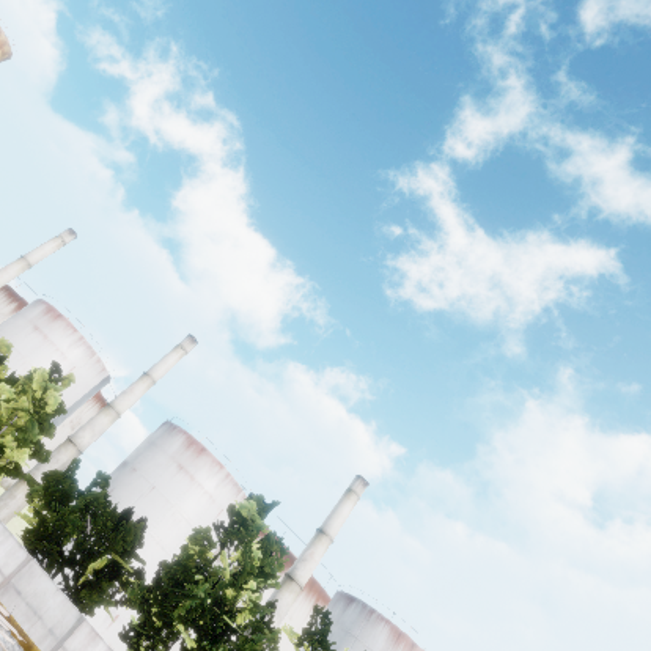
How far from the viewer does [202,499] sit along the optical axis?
163 ft

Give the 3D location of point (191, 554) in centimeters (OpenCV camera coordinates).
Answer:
(-578, 941, 2217)

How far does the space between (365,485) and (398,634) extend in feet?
40.1

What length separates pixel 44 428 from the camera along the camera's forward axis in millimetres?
23315

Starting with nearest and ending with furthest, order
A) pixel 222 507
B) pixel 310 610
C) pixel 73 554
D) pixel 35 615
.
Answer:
1. pixel 35 615
2. pixel 73 554
3. pixel 222 507
4. pixel 310 610

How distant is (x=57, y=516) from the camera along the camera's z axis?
22.7 metres

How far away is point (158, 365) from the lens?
5507cm

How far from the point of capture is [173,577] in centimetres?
2046

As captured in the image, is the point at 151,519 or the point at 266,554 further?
the point at 151,519

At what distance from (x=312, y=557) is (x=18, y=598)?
111 feet

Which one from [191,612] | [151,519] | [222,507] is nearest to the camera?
[191,612]

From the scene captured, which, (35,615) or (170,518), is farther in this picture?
(170,518)

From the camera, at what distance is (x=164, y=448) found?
51224 mm

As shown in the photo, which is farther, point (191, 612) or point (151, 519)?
point (151, 519)

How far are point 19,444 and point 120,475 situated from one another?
29.6 metres

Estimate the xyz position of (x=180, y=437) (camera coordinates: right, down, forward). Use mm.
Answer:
(-14994, 11019, 51820)

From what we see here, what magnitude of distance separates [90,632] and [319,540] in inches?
1316

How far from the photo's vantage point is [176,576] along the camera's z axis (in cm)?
2056

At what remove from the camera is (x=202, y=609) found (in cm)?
2085

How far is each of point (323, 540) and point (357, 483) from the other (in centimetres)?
633

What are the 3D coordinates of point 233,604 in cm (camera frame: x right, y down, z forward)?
(-381, 1089, 2138)

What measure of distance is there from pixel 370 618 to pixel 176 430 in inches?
977

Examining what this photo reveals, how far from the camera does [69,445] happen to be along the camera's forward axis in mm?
49034
